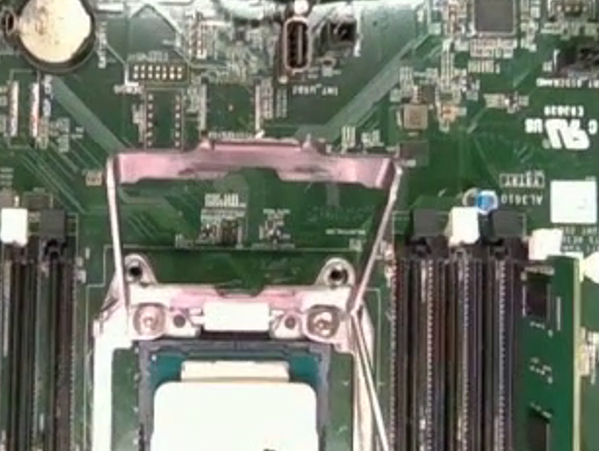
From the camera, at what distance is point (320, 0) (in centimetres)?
21.8

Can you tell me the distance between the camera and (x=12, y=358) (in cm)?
20.3

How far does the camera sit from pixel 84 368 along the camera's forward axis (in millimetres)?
207

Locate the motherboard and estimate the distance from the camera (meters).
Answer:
(514, 96), 0.226 meters

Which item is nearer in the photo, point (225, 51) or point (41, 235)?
point (41, 235)

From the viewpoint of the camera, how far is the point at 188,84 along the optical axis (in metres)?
0.21

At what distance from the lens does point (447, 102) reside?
223 mm

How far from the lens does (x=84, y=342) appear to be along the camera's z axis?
207mm

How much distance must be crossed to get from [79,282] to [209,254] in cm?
3.7

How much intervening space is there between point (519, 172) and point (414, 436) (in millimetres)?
79

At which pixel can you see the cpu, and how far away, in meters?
(201, 426), 0.205 meters

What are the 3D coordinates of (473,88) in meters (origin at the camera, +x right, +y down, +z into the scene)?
(0.048, -0.039, 0.224)

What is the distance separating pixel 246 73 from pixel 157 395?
3.58 inches

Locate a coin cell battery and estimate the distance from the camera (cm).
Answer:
(49,28), 20.1 cm

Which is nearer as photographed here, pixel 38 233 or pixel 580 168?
pixel 38 233

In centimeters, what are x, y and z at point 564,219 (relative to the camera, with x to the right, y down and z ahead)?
(7.4, -0.2, 22.8)

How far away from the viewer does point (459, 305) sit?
0.22m

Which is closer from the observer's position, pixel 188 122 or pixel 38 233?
pixel 38 233

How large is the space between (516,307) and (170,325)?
0.306ft

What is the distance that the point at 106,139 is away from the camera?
209 mm
